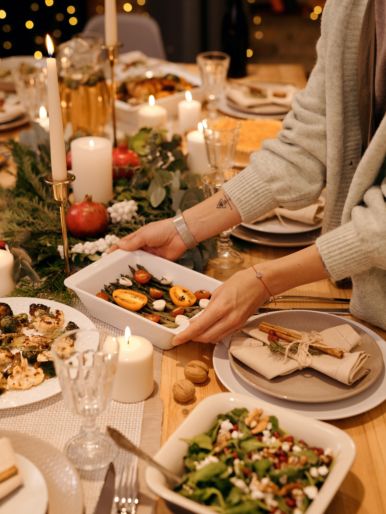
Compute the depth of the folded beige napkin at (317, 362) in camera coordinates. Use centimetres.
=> 98.7 cm.
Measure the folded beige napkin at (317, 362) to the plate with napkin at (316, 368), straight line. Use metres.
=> 0.008 m.
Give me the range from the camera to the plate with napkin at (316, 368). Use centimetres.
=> 98.4 cm.
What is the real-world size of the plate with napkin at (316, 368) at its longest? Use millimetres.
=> 206 mm.
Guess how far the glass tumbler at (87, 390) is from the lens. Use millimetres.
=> 869 mm.
